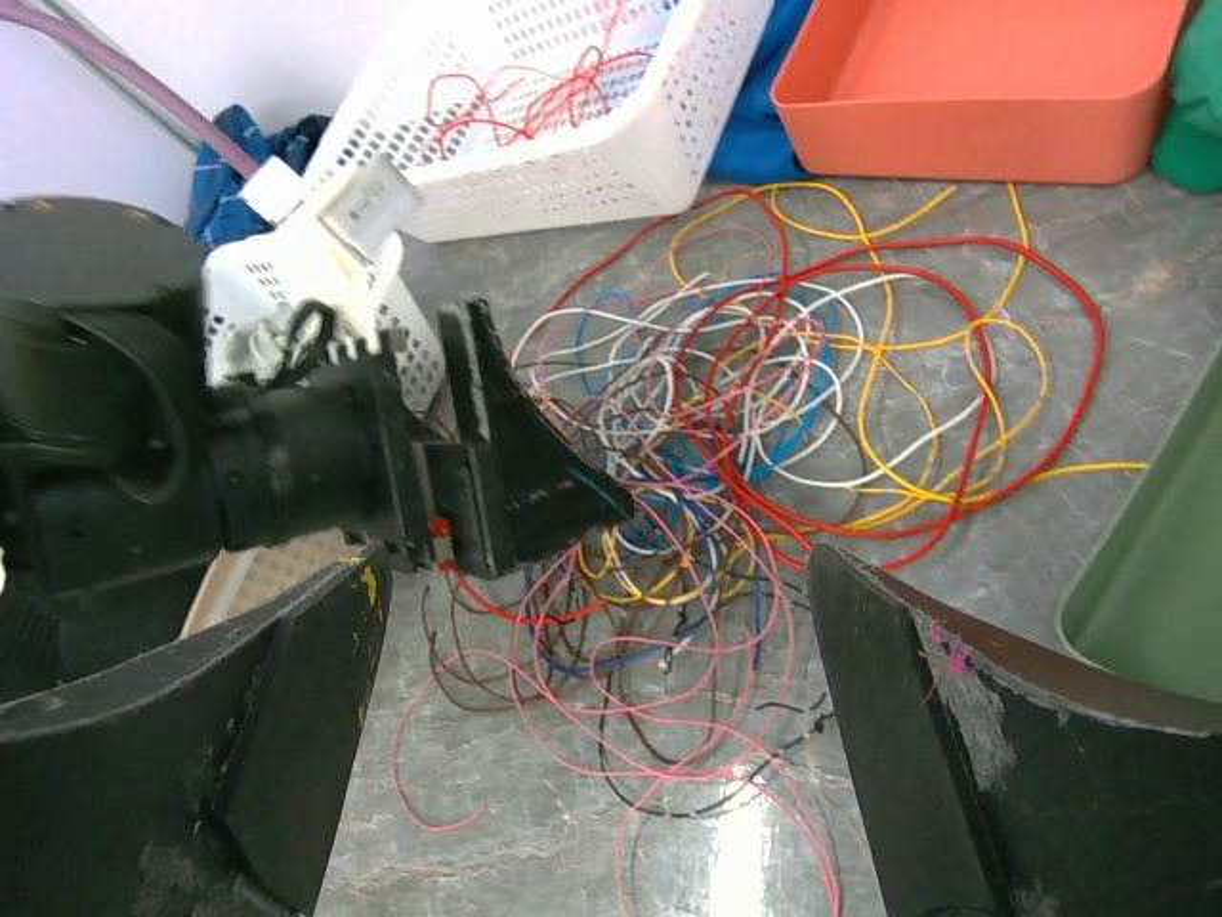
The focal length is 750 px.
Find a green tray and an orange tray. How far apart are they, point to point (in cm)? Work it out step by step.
Green tray: at (1138, 616), depth: about 28.0 cm
Orange tray: at (948, 81), depth: about 43.0 cm
Gap in the image plane: about 27.9 cm
Depth gap = 43.0 - 28.0 = 15.0 cm
Total distance = sqrt(gap in the image plane^2 + depth gap^2) = sqrt(27.9^2 + 15.0^2) = 31.7 cm
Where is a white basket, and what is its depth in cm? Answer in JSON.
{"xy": [634, 161], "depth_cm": 41.4}
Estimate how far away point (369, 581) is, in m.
0.14
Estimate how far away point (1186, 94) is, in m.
0.31
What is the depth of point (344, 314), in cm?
26.7
